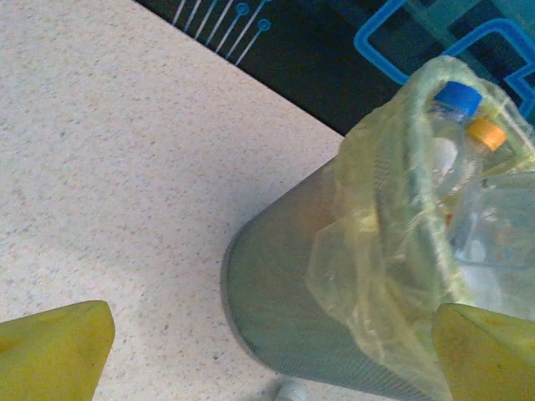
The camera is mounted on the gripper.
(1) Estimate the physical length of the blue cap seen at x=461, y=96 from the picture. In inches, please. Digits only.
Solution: 1.1
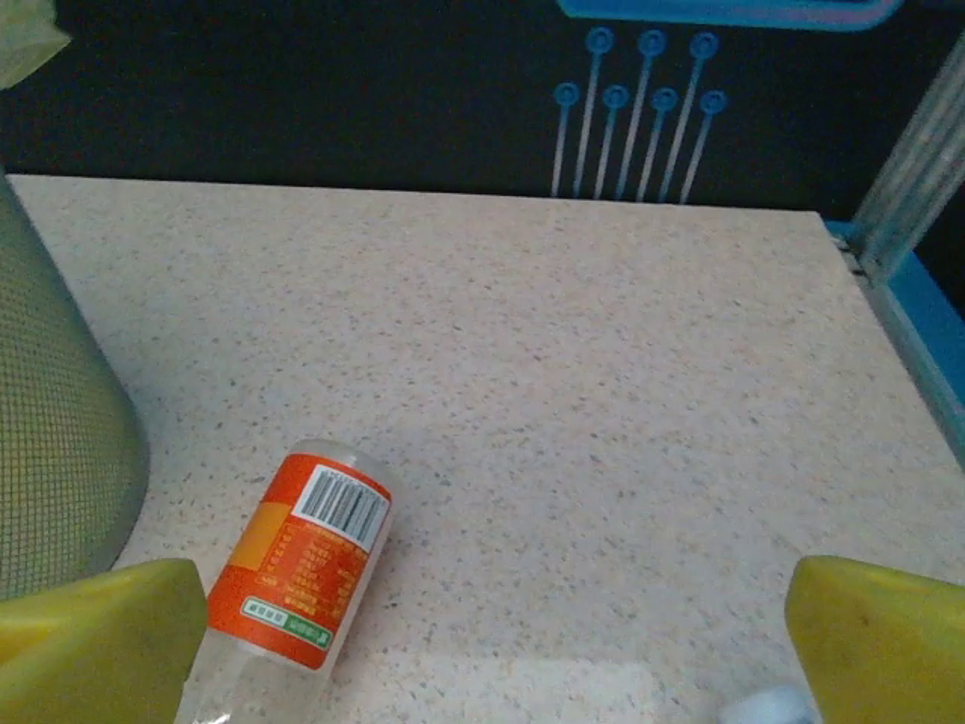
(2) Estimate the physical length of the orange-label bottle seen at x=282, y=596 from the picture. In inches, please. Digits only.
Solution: 2.9
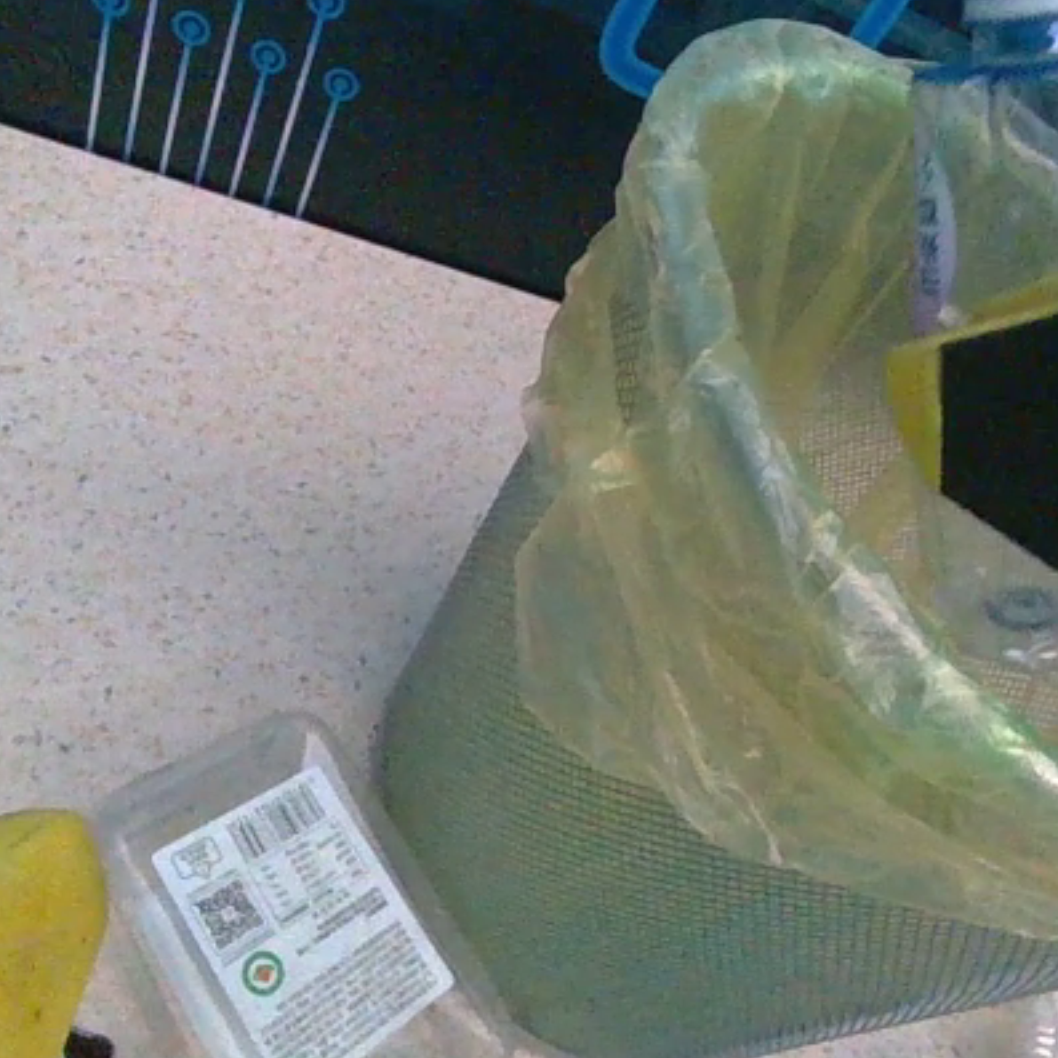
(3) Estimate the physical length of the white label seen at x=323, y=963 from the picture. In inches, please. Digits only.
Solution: 3.3
